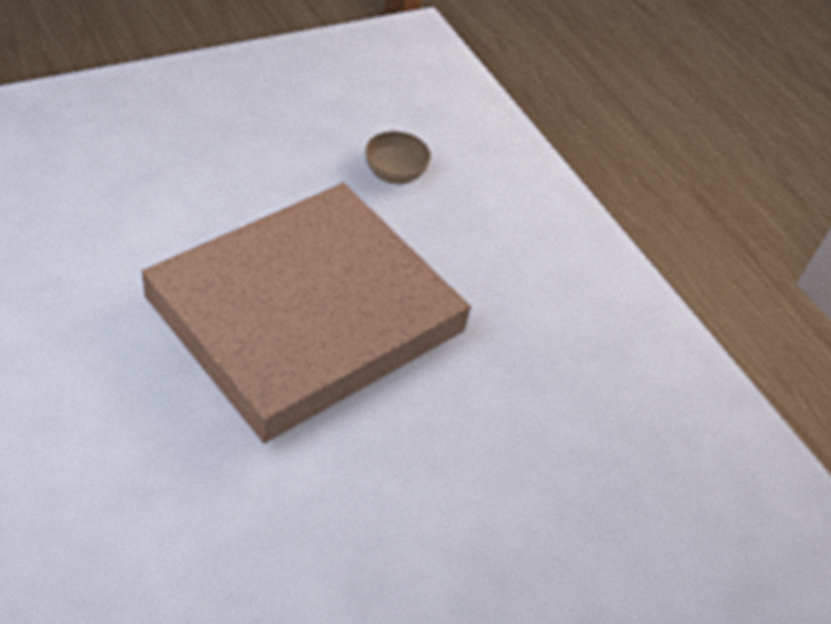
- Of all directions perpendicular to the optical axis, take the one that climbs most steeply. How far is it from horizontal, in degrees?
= 42
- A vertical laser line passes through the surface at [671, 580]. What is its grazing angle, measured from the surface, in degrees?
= 90
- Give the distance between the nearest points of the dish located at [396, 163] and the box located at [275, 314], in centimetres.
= 6.1
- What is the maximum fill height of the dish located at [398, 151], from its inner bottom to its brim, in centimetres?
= 1.8
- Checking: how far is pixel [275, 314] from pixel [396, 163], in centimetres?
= 30.1
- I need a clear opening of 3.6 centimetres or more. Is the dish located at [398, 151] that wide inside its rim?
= yes
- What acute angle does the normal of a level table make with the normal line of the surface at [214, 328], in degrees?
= 0
